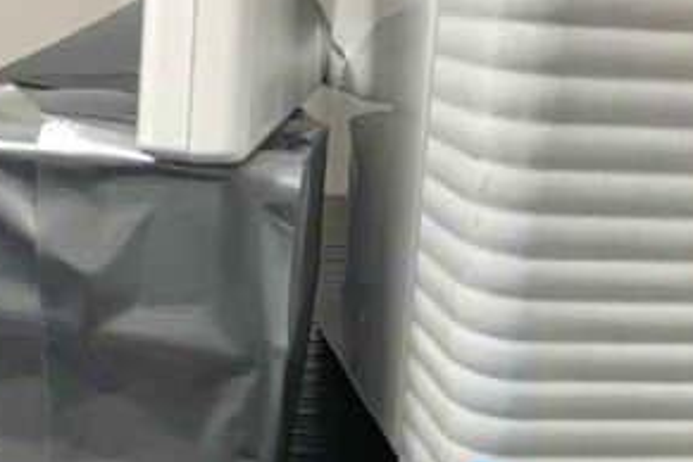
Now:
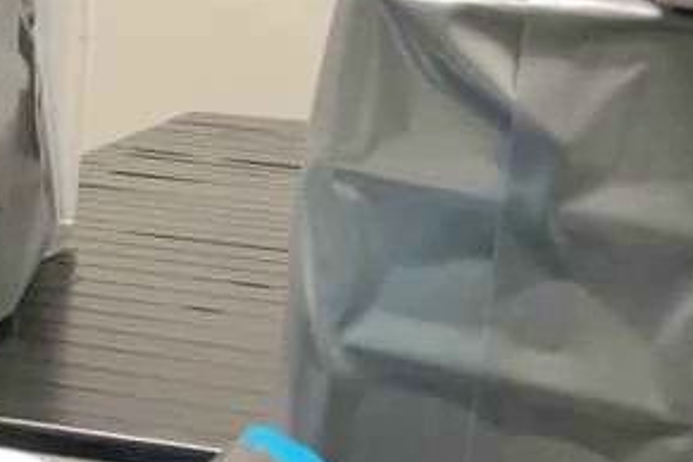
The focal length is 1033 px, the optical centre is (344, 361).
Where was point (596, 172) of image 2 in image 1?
[121, 298]
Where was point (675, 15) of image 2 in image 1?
[163, 162]
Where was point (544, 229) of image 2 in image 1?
[84, 350]
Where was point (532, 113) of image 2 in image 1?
[54, 246]
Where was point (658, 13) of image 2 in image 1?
[151, 159]
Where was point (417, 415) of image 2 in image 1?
out of view
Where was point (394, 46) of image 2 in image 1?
out of view
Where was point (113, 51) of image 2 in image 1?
out of view
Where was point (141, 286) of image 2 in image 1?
out of view
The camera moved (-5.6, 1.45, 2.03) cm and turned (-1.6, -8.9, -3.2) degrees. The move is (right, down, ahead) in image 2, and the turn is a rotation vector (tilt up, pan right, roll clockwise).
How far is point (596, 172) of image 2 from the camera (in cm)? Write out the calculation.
Match in image 1: (121, 298)
Lens distortion: small
Without the rotation = (121, 298) rotated by (1.6, 8.9, 3.2) degrees = (289, 263)
Disparity in x = 289 - 596 = -307 px
Pixels from centre = 289 - 344 = -55 px
Depth = (focal length * move right - pixels from centre * move ahead) / disparity = (1033 * (-5.6) - (-55) * 2.03) / (-307) = (-5784.8 - (-111.65)) / (-307) = -5673.15 / (-307) = 18.5 cm
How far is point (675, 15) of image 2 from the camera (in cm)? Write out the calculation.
Match in image 1: (163, 162)
Lens distortion: small
Without the rotation = (163, 162) rotated by (1.6, 8.9, 3.2) degrees = (337, 130)
Disparity in x = 337 - 675 = -338 px
Pixels from centre = 337 - 344 = -7 px
Depth = (focal length * move right - pixels from centre * move ahead) / disparity = (1033 * (-5.6) - (-7) * 2.03) / (-338) = (-5784.8 - (-14.21)) / (-338) = -5770.59 / (-338) = 17.1 cm
